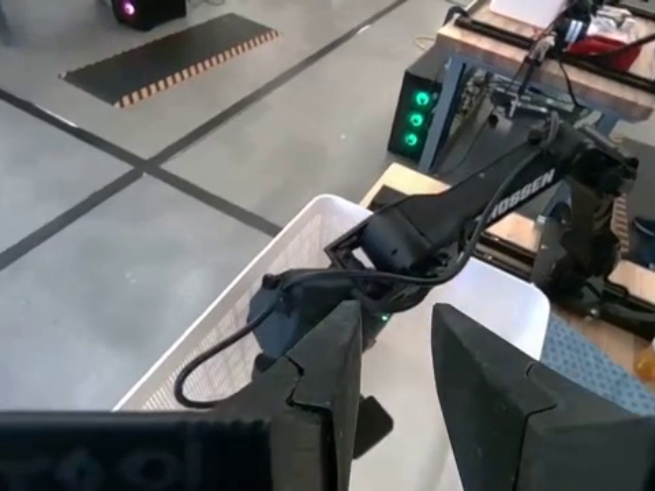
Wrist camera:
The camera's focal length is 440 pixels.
Between the spot at pixel column 25, row 336 and the spot at pixel column 180, row 244, the lens is nearest to the spot at pixel column 25, row 336.
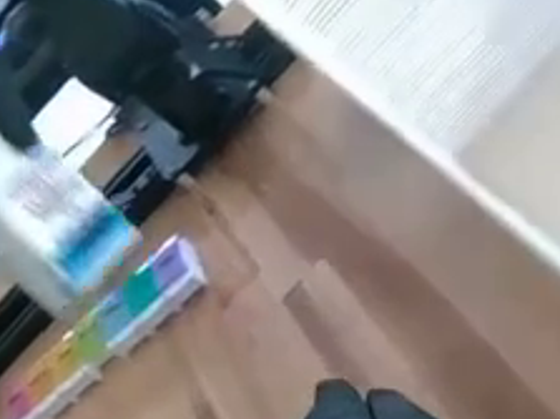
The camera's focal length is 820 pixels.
Between the spot at pixel column 59, row 292 and the spot at pixel column 551, row 352, the lens is nearest to the spot at pixel column 59, row 292.
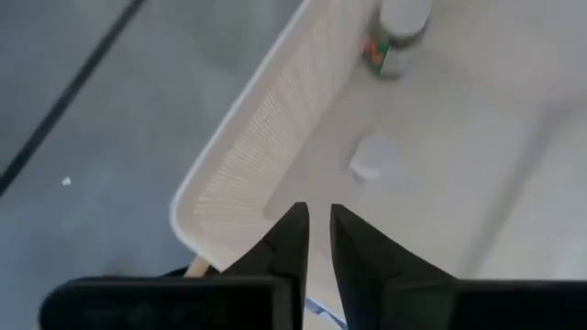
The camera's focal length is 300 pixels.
Between the spot at pixel column 371, row 152 and the spot at pixel column 182, row 52, the lens is nearest to the spot at pixel column 371, row 152.
